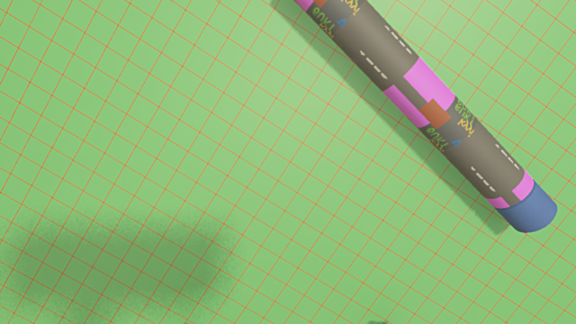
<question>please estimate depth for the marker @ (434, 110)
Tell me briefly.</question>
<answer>Around 0.124 m.</answer>
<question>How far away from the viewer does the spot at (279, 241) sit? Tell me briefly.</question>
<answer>About 0.148 m.</answer>
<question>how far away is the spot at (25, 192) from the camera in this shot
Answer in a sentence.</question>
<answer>The depth is 0.143 m.</answer>
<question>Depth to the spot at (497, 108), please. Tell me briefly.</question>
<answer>Roughly 0.140 m.</answer>
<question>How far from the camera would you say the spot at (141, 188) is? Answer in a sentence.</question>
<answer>I'd say 0.144 m.</answer>
